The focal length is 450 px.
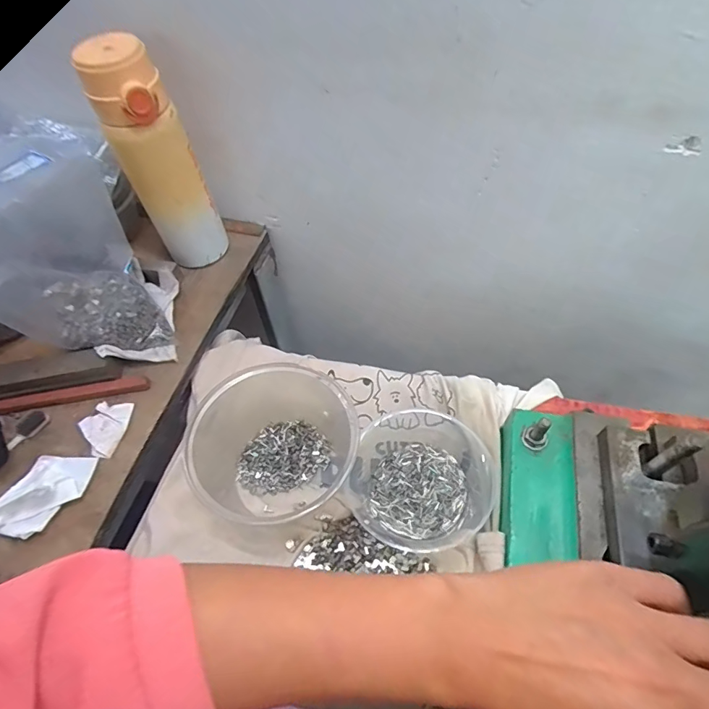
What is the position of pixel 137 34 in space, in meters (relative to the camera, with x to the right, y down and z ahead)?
(-0.181, -0.267, 0.372)

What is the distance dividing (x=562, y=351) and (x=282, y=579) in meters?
0.523

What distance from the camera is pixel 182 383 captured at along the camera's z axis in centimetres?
46.0

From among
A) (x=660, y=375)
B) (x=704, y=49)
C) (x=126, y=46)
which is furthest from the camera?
(x=660, y=375)

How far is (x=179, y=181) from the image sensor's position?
0.452 metres

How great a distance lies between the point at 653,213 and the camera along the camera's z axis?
422mm

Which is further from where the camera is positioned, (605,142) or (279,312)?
(279,312)

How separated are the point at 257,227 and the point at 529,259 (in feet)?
1.094

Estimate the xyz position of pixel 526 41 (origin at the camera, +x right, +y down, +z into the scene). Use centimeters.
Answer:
(12.6, -22.9, 32.8)

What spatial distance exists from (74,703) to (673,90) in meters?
0.499

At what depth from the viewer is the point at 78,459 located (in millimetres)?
409

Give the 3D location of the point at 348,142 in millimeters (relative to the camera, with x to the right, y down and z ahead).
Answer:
(-7, -229, 484)

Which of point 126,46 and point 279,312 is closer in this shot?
point 126,46

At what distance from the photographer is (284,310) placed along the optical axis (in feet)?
2.216

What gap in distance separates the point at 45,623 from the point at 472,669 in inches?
7.09

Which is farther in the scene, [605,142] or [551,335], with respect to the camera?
[551,335]

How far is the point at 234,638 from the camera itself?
193 mm

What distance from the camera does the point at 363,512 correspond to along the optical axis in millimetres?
396

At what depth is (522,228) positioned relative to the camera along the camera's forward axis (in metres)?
0.477

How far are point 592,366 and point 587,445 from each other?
0.293 meters

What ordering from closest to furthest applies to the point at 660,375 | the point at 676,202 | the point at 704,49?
1. the point at 704,49
2. the point at 676,202
3. the point at 660,375

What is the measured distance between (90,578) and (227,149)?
426 mm

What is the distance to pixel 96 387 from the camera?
0.440 meters
